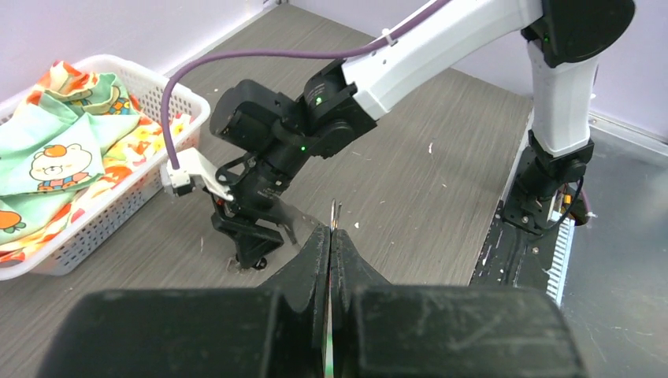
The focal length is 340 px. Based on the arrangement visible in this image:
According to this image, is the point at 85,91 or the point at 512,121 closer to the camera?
the point at 85,91

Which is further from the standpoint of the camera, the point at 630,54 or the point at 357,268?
the point at 630,54

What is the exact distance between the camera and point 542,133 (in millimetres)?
486

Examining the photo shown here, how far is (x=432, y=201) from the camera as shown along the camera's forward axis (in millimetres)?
593

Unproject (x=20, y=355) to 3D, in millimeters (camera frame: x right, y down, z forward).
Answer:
(-383, 200, 412)

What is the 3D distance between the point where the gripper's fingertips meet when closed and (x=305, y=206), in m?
0.420

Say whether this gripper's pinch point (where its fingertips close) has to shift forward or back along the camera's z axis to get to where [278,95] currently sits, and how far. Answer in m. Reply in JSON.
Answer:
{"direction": "forward", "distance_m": 0.227}

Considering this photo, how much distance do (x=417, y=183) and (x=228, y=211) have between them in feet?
1.156

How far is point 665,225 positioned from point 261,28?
944mm

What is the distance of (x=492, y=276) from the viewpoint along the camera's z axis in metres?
0.520

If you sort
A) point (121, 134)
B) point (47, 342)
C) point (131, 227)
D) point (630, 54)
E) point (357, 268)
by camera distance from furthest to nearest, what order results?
point (630, 54), point (121, 134), point (131, 227), point (47, 342), point (357, 268)

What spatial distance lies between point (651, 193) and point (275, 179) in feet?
2.349

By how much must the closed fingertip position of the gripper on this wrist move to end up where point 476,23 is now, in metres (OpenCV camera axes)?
(0.131, -0.168, 0.153)

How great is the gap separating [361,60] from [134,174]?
335 millimetres

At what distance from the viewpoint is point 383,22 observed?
2.832 ft

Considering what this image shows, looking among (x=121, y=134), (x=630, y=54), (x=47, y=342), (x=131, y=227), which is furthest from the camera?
(x=630, y=54)

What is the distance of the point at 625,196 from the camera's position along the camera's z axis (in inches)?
24.90

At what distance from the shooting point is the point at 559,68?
1.211 ft

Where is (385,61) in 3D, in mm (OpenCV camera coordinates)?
(51, -127, 332)

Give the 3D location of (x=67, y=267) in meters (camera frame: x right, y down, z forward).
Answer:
(-0.360, 0.103, 0.455)

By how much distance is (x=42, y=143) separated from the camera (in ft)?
1.629

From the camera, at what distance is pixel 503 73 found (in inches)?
31.40

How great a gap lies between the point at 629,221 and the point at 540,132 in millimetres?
286

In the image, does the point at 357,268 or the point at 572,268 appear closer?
the point at 357,268

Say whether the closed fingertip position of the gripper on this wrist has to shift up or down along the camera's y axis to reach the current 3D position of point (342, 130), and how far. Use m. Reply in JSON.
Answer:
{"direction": "up", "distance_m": 0.082}

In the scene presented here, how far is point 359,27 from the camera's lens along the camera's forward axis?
903 millimetres

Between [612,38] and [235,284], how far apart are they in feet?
1.693
